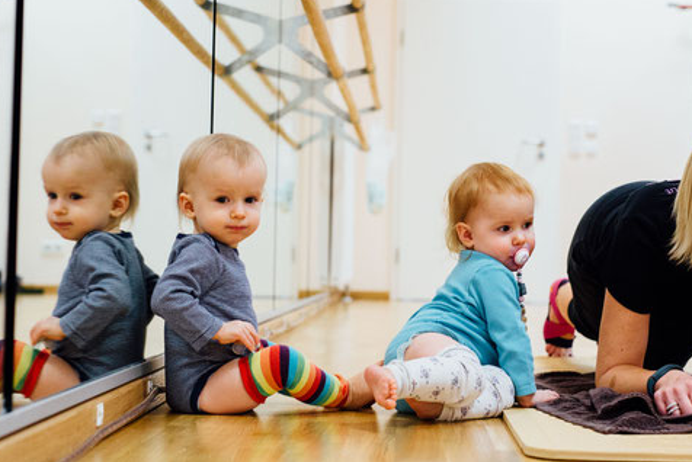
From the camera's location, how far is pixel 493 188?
1539 mm

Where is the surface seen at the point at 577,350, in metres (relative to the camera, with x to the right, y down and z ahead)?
(0.68, 0.35, 2.60)

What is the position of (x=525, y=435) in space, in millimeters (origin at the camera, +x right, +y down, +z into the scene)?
(247, 281, 1228)

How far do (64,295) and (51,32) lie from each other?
623mm

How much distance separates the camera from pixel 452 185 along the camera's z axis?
64.0 inches

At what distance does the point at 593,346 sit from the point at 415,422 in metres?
1.52

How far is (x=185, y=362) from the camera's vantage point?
57.0 inches

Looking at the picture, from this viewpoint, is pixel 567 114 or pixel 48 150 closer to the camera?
pixel 48 150

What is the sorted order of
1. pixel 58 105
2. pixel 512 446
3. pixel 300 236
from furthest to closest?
pixel 300 236, pixel 58 105, pixel 512 446

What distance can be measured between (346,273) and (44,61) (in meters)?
3.43

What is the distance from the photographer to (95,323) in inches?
52.4

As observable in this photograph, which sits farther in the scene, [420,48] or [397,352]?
[420,48]

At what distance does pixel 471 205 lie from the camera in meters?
1.57

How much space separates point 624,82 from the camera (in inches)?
211

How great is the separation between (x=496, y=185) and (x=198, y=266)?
52 centimetres

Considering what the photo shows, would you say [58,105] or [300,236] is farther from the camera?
[300,236]

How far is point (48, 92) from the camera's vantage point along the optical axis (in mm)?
1717

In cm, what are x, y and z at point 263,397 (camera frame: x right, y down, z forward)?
(-13, 26, 143)

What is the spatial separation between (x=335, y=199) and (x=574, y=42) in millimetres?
1837

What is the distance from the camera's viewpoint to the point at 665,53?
5333 mm

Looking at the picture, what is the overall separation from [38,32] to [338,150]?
3.35m

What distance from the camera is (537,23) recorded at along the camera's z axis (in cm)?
545

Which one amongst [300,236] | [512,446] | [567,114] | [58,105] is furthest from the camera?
[567,114]
